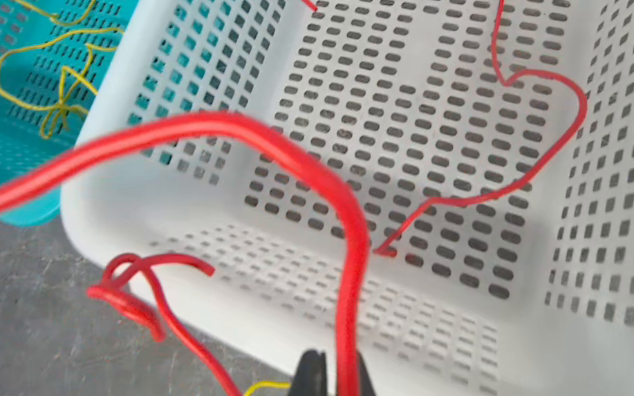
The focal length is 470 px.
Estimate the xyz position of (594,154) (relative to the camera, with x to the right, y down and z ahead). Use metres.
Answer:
(0.136, -0.021, 0.225)

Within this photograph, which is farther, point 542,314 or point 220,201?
point 220,201

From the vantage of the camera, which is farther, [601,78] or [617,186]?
[601,78]

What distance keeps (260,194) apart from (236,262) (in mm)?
82

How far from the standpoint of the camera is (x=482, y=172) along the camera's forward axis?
0.272 meters

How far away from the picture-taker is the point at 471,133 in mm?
280

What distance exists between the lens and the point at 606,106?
0.222 metres

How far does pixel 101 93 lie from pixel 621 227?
246 millimetres

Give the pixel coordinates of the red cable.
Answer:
[351,300]

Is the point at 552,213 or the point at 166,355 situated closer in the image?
the point at 552,213

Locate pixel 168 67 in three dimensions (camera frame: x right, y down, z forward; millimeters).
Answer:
(-84, -71, 257)

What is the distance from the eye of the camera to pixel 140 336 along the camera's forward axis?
1.090 ft

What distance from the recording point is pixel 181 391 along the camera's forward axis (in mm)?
316

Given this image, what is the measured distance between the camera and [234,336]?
0.647 feet

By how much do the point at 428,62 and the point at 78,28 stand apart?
1.033 feet

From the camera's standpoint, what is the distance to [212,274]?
21.4 centimetres

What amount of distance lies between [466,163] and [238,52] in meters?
0.158

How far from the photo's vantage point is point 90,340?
343 mm
